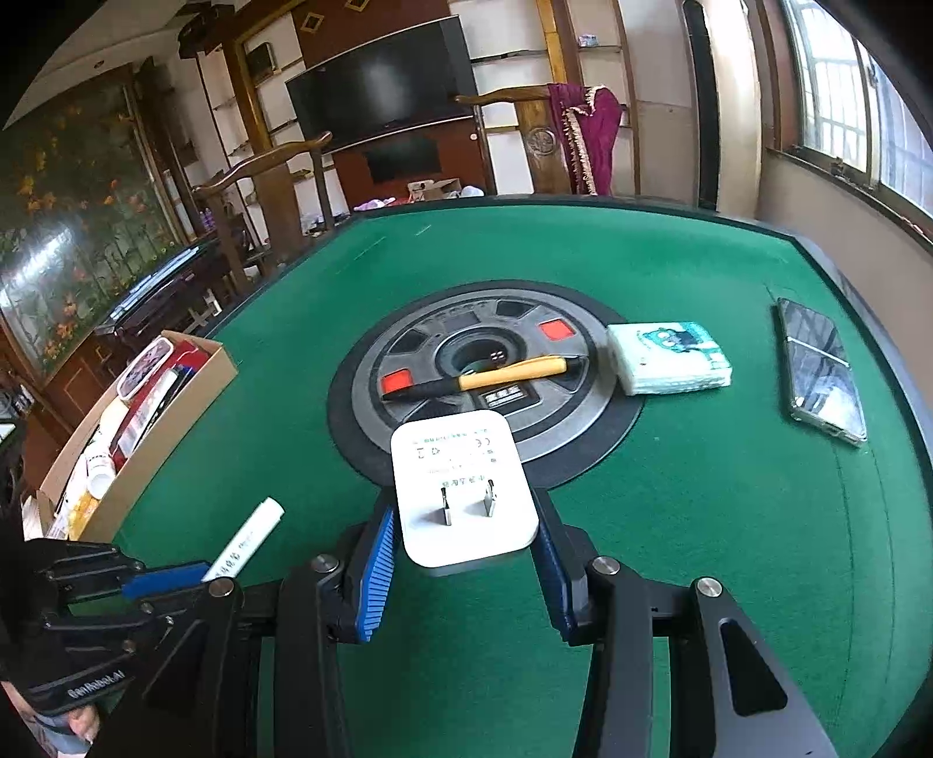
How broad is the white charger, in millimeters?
approx. 40mm
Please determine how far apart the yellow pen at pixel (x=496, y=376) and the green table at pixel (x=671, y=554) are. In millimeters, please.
approx. 148mm
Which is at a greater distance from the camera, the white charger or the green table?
the green table
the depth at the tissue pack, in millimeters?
approx. 193mm
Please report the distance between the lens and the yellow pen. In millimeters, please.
approx. 228mm
